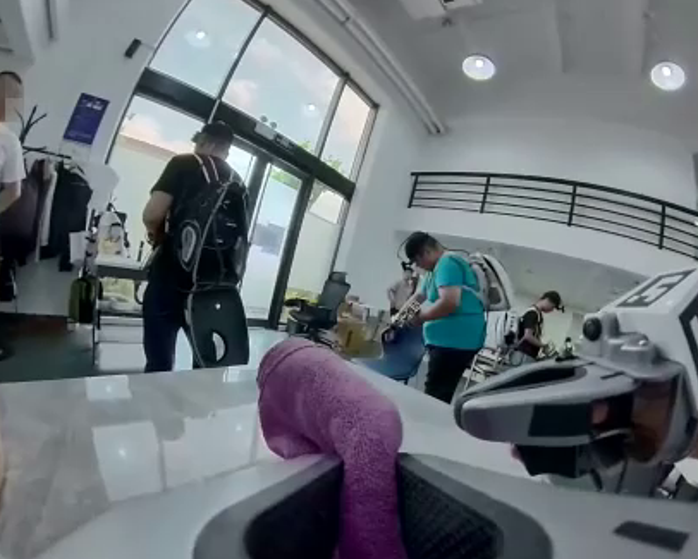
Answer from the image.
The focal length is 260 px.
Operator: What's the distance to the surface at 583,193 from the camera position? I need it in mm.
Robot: I'd estimate 3467 mm.
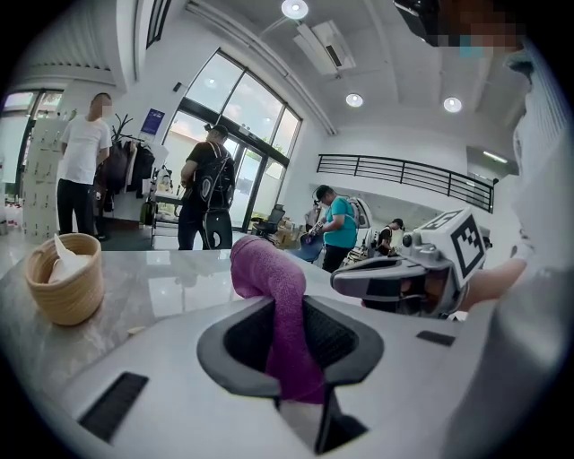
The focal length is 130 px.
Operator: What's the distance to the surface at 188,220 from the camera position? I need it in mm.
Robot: I'd estimate 1080 mm.
